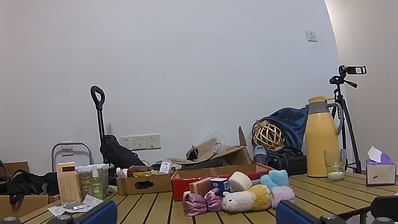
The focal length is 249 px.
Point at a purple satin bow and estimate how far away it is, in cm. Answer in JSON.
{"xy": [202, 202], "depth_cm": 59.9}
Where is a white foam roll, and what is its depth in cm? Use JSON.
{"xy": [240, 181], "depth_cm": 62.4}
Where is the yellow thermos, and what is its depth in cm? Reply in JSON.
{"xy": [322, 139], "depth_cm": 85.2}
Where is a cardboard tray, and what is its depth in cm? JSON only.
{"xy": [144, 184], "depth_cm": 91.6}
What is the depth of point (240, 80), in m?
1.571
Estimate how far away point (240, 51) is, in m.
1.578
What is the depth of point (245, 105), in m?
1.566
